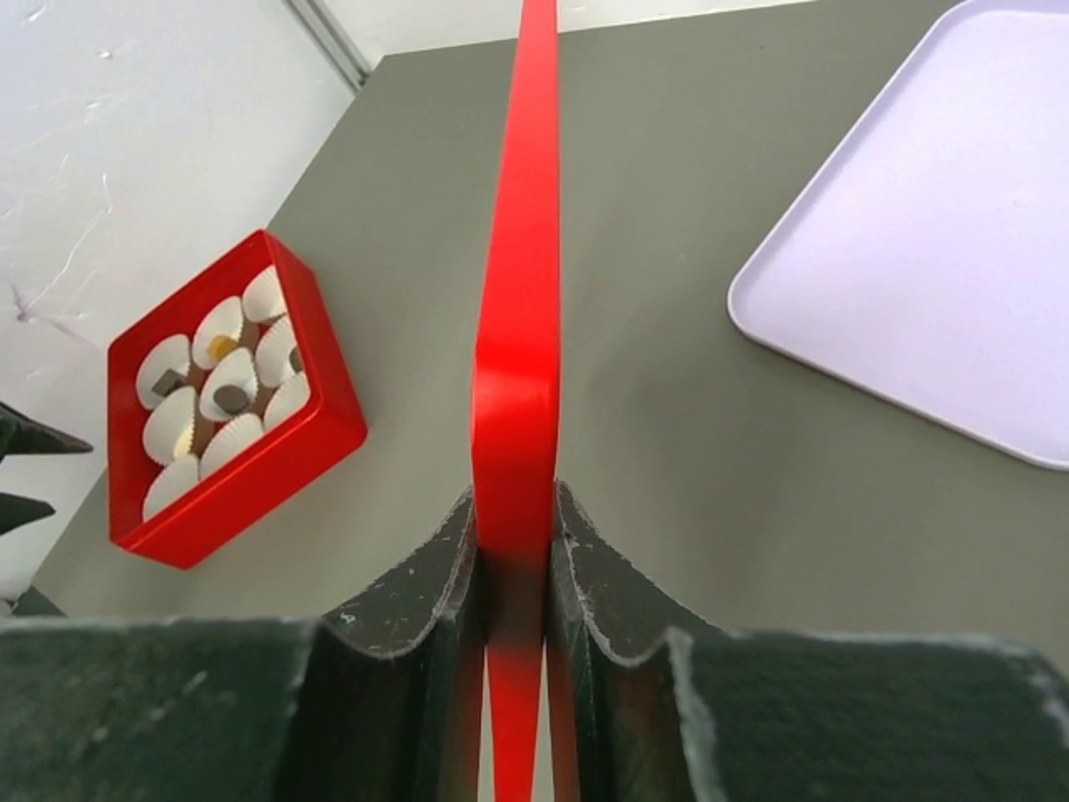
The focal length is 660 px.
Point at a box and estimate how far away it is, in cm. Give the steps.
Pixel: (316, 443)
Opposite edges: (108, 483), (330, 322)
Size in the image = √((330 - 108)² + (483 - 322)²) = 274 px
Actual size ≈ 22.2 cm
Depth = focal length · actual size / size in the image = 660 · 22.2 / 274 = 53.5 cm
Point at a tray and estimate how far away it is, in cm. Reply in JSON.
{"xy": [936, 234], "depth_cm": 38.9}
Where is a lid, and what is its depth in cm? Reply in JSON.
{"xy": [521, 303], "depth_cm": 9.7}
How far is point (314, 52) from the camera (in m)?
0.806
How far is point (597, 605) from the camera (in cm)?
8.1
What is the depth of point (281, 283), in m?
0.552
